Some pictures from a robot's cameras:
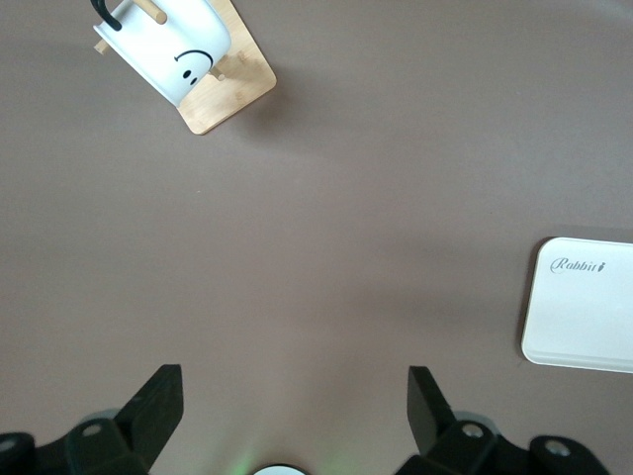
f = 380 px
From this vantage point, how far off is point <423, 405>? 12.5 centimeters
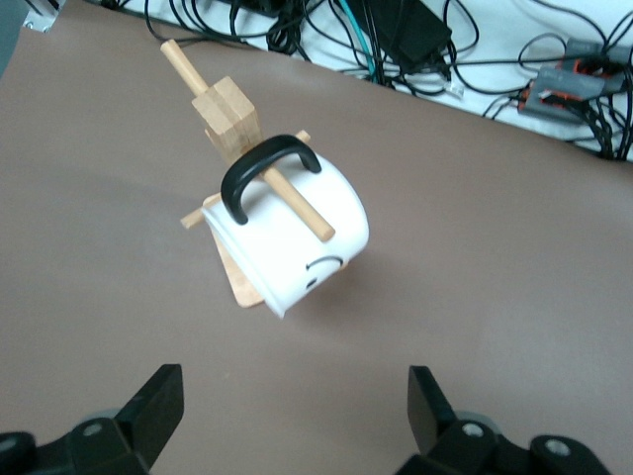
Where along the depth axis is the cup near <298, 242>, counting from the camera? 23.7 centimeters
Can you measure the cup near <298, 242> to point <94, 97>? 51.3 centimeters
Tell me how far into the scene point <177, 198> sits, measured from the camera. 54.5 centimeters
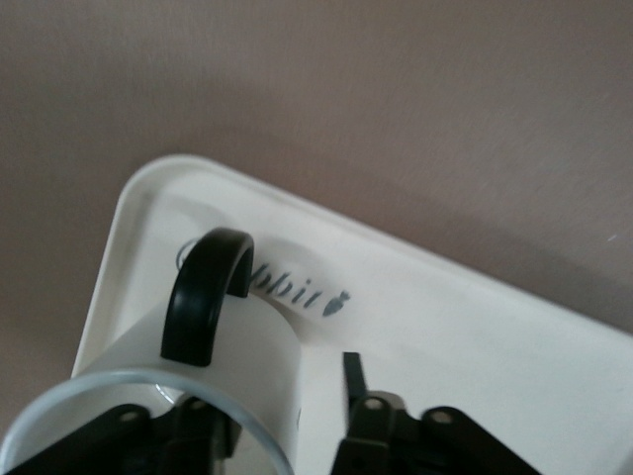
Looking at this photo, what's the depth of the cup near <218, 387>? 11.0 centimeters
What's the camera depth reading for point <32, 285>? 19.9 centimeters
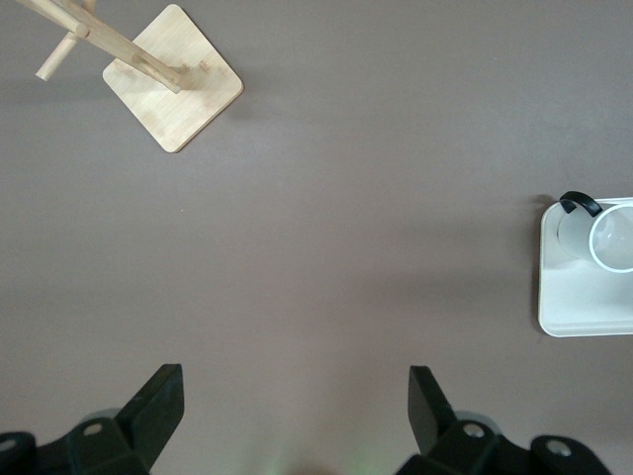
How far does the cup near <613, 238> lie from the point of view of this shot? 60.1 centimeters
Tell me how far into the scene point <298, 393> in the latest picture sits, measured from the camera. 66.4 centimeters
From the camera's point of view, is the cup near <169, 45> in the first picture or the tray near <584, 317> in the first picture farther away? The tray
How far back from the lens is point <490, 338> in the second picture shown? 51.9 centimeters
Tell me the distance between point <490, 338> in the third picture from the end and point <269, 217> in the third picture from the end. 41.4 centimeters
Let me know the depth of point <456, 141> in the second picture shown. 57.0 centimeters
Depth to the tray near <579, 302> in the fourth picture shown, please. 61.8 centimeters
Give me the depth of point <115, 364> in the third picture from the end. 50.1 centimeters
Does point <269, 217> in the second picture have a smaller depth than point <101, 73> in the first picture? Yes
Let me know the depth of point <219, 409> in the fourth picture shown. 67.5 centimeters
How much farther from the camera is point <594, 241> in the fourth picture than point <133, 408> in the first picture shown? 48.3 centimeters
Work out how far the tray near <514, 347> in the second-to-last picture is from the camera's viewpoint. 19.3 centimeters
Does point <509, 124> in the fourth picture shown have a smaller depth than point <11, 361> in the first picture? Yes
